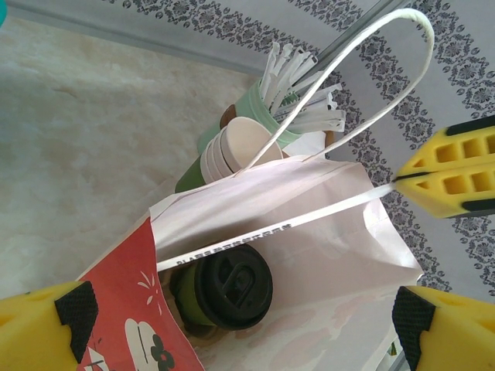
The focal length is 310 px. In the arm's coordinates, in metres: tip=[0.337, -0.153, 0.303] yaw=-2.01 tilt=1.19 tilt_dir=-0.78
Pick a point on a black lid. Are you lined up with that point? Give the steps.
Black lid: pixel (233, 282)
Where the gripper would land, going straight down: (152, 328)
Offset right in the image ≈ 0.117 m
Offset up in the image ≈ 0.067 m
Image right, in the arm's axes = (cos(yaw), sin(yaw)) = (cos(-2.01), sin(-2.01)) = (-0.425, -0.905)
Image up, in the arm's axes = (-sin(yaw), cos(yaw)) = (0.905, -0.425)
Move = offset right · image right + offset up · image up = 0.117 · (-0.425, -0.905) + 0.067 · (0.905, -0.425) = (0.011, -0.134) m
Goal = tip + move = (0.337, -0.153) + (0.011, -0.134) = (0.348, -0.287) m
Length of the move = √(0.011² + (-0.134)²) = 0.134 m
Lined up (within 0.02 m)? 0.134 ≥ 0.02, so no
